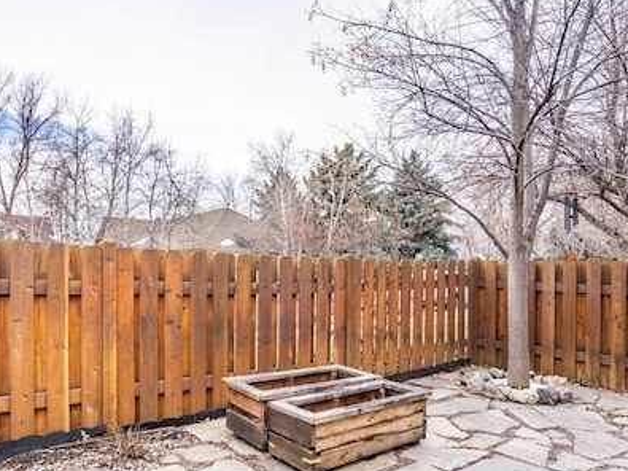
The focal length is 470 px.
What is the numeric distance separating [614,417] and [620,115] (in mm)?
4305

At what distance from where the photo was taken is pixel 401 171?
201 inches

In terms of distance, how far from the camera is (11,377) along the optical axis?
2.89m

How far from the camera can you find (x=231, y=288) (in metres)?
3.83

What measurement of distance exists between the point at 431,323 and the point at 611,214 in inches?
272

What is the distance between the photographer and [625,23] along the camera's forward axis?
5.04m

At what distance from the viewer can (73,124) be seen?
19.1 m

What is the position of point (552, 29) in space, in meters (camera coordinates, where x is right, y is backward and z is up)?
(2.31, -4.69, 1.98)

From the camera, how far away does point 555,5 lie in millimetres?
4493

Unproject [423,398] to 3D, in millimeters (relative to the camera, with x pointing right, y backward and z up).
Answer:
(746, -3110, -1112)

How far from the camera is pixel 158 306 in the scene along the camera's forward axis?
3.46m

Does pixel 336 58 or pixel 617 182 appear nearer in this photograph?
pixel 336 58

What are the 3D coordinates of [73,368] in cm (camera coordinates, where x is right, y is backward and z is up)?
(-161, -312, -90)

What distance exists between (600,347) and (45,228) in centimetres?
2008

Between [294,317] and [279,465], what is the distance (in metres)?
1.61

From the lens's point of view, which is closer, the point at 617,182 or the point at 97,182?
the point at 617,182

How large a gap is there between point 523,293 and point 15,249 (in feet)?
14.3

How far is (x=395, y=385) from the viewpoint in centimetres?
333

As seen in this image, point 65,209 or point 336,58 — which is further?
point 65,209

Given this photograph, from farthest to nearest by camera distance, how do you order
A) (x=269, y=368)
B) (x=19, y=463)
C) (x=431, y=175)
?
(x=431, y=175), (x=269, y=368), (x=19, y=463)

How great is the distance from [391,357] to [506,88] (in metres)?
2.86

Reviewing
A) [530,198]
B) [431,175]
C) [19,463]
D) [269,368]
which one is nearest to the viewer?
[19,463]

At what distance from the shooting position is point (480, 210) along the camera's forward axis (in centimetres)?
852
